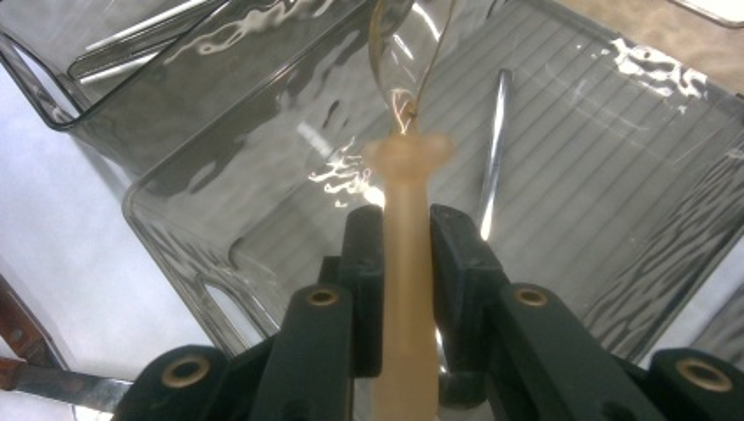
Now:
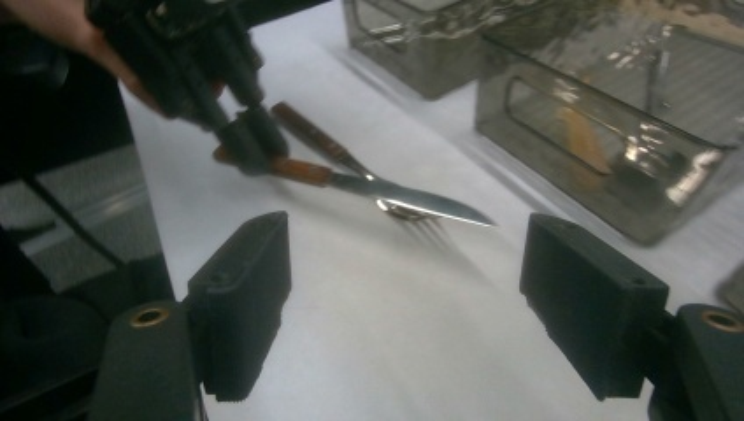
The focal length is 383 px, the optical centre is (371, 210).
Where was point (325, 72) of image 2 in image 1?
[31, 144]
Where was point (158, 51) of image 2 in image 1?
out of view
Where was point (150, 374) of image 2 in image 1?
on the gripper
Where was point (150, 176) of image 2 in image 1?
out of view
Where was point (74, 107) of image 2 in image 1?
out of view
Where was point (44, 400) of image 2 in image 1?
out of view
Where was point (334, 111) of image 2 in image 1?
[38, 235]
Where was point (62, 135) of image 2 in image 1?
out of view
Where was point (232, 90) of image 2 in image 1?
out of view
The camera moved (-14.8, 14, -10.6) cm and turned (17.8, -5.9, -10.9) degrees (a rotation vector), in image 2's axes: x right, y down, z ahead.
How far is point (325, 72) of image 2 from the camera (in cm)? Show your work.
In image 1: (31, 144)
Lens distortion: small
Without the rotation = (31, 144) rotated by (-17.8, 5.9, 10.9) degrees = (109, 210)
Disparity in x = 109 - 325 = -216 px
Pixels from centre = 109 - 371 = -262 px
Depth = (focal length * move right - pixels from centre * move ahead) / disparity = (383 * (-14.8) - (-262) * (-10.6)) / (-216) = (-5668.4 - 2777.2) / (-216) = -8445.6 / (-216) = 39.1 cm
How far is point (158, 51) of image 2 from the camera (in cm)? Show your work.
In image 1: out of view, so can't triangulate
Depth: about 20.2 cm
